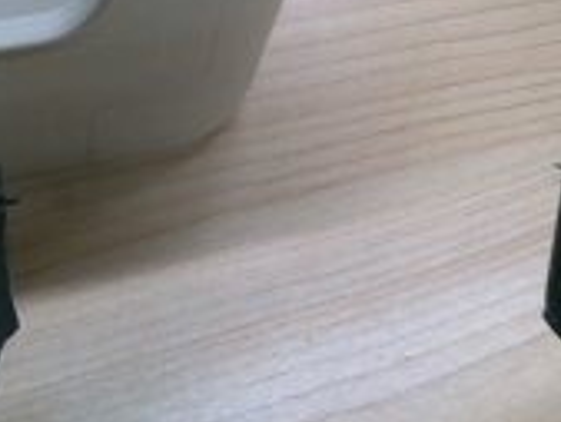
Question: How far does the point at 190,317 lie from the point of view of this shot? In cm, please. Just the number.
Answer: 15.0

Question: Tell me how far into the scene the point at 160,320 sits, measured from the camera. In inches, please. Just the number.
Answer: 5.8

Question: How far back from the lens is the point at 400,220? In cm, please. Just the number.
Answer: 17.5

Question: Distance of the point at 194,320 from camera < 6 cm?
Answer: nope

